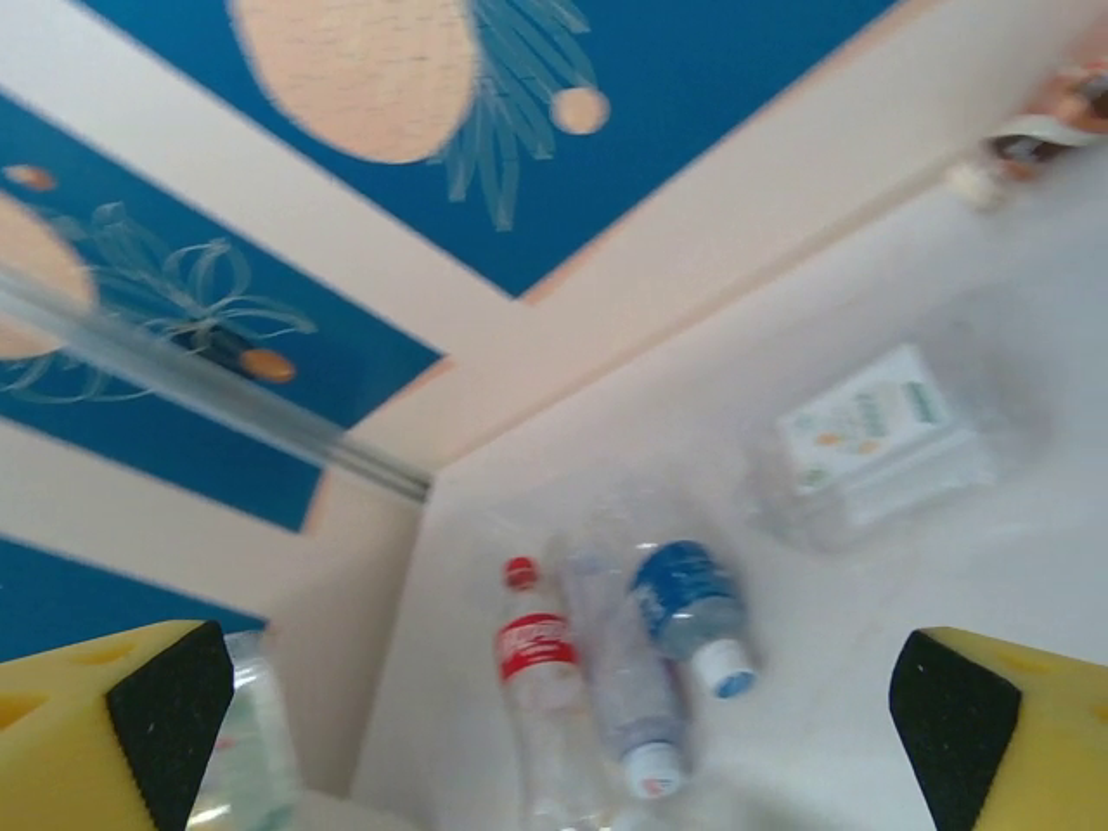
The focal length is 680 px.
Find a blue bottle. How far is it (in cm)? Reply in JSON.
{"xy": [689, 605], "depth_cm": 40.6}
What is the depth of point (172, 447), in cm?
78.7
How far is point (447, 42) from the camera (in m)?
0.45
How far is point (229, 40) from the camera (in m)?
0.47
